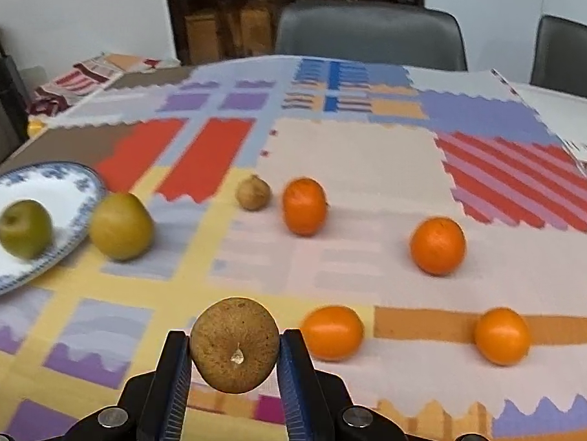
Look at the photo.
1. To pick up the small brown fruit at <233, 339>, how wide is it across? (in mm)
25mm
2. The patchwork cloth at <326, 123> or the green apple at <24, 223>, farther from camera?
the patchwork cloth
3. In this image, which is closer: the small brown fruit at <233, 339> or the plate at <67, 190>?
the small brown fruit
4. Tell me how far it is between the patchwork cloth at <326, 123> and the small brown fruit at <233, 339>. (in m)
0.39m
